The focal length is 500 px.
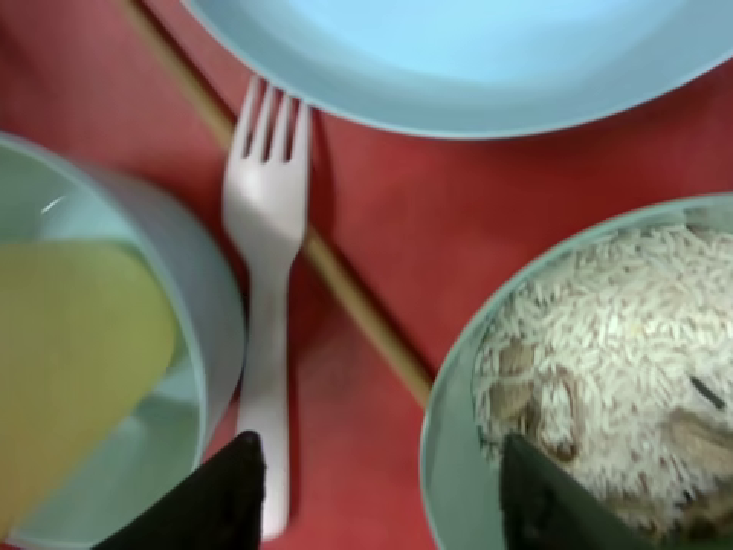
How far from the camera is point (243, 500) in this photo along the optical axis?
3.21 inches

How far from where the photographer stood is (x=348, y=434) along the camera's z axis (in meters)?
0.170

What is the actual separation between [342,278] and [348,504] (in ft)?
0.279

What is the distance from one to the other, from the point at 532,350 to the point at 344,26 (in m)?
0.101

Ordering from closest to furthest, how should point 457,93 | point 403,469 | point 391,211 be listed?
point 457,93 < point 391,211 < point 403,469

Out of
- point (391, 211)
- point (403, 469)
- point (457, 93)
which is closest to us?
point (457, 93)

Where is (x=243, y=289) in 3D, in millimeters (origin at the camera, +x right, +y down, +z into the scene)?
(-39, 5, 160)

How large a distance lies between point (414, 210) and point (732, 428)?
4.10 inches

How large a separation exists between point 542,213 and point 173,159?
0.115 m

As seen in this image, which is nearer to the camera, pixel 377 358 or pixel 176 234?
pixel 176 234

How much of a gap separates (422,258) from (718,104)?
8.6 centimetres

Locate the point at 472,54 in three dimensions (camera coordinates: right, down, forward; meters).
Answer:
(0.027, -0.057, 0.126)

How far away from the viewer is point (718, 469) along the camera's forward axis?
13.0cm

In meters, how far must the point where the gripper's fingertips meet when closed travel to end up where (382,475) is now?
0.084

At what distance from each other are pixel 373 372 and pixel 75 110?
129 mm

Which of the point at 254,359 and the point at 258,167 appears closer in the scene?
the point at 258,167

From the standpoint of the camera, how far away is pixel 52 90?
163 millimetres

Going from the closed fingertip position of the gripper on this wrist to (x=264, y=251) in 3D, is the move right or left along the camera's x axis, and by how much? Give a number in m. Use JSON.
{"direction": "left", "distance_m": 0.033}

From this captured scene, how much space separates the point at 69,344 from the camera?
0.118 m

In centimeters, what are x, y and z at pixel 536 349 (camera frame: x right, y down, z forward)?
(4.7, 2.0, 13.4)

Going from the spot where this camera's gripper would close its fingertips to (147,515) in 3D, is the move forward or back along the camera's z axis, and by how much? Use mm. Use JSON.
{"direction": "back", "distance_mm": 32}

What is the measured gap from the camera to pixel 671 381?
5.10 inches

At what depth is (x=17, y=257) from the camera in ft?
0.402

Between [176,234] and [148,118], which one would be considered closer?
[176,234]

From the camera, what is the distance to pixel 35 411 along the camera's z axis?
0.346 ft

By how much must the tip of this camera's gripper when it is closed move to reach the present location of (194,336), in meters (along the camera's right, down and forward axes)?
(-0.043, -0.020, 0.024)

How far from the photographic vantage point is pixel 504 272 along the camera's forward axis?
144 millimetres
